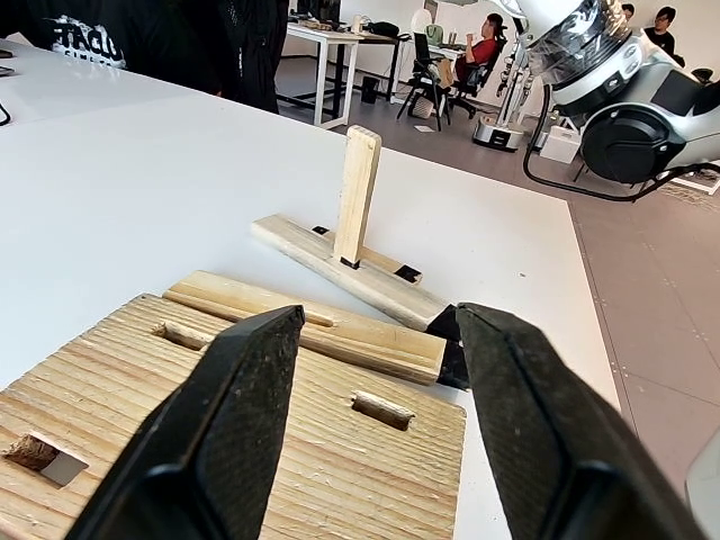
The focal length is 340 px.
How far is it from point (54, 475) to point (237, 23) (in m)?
1.145

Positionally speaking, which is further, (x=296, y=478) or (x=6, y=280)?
(x=6, y=280)

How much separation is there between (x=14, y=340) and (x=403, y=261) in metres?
0.310

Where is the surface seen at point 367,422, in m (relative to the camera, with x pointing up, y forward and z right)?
(-0.072, 0.186, -0.001)

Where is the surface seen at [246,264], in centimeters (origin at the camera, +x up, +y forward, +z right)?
(2.4, 31.5, -11.4)

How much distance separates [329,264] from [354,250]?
30 millimetres

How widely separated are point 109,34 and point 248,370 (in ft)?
3.580

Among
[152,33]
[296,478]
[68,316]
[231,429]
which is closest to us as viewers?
[231,429]

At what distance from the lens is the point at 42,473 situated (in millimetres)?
143

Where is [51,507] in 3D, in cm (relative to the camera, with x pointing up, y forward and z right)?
(-8.8, 13.5, -12.9)

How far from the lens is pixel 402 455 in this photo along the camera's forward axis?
6.91 inches

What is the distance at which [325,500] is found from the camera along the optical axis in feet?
0.504

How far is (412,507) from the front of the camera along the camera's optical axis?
157mm

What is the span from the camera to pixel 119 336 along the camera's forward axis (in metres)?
0.200

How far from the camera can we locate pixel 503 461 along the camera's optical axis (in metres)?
0.070

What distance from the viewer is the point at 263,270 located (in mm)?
313

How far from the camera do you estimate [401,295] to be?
0.964ft

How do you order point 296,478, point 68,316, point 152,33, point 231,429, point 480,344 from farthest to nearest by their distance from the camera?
point 152,33
point 68,316
point 296,478
point 480,344
point 231,429

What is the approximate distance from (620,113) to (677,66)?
2.12 inches

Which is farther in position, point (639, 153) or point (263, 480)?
point (639, 153)

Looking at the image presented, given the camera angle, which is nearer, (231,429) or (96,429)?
(231,429)

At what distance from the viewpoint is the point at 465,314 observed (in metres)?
0.093

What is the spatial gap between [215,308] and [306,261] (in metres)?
0.108
